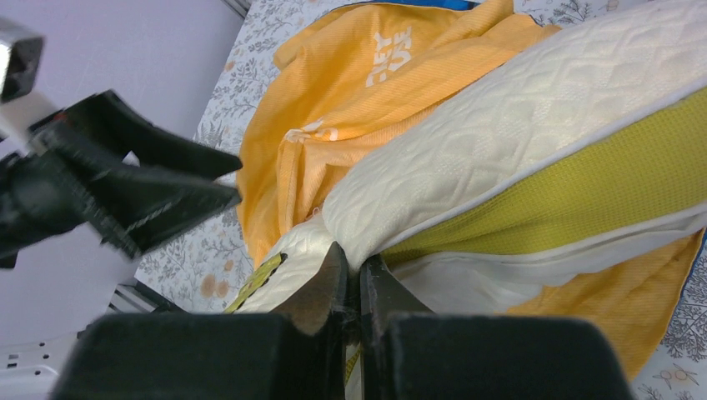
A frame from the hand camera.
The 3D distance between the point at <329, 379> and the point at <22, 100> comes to 29.9 cm.
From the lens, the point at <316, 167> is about 38.6 cm away.
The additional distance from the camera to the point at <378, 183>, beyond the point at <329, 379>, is 7.4 cm.
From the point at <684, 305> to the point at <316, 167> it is 34.2 cm.
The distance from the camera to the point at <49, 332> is 69.1 cm.
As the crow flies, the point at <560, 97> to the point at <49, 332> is 93.1 cm.
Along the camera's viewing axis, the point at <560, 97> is 11.1 cm out.
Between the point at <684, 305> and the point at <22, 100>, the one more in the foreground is the point at <22, 100>.
